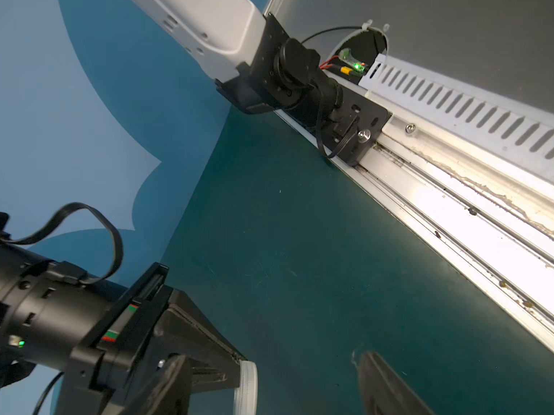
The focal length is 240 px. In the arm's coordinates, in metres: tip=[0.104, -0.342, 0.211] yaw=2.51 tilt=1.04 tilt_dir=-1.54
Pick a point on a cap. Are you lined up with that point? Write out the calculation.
Cap: at (246, 386)
Going straight down, the gripper lands at: (429, 321)
Gap right in the picture ≈ -0.068 m
Gap up in the picture ≈ -0.031 m
Picture right, in the arm's axes = (cos(yaw), sin(yaw)) = (cos(2.51), sin(2.51)) = (-0.807, 0.590)
Picture up, in the arm's axes = (-sin(yaw), cos(yaw)) = (-0.590, -0.807)
Move = gap right · picture right + gap up · picture up = -0.068 · (-0.807, 0.590) + (-0.031) · (-0.590, -0.807) = (0.073, -0.015) m
New position = tip + move = (0.104, -0.342) + (0.073, -0.015) = (0.177, -0.357) m
Length of the move = √(0.073² + (-0.015)²) = 0.075 m
Lined up (within 0.02 m)? 0.075 ≥ 0.02, so no
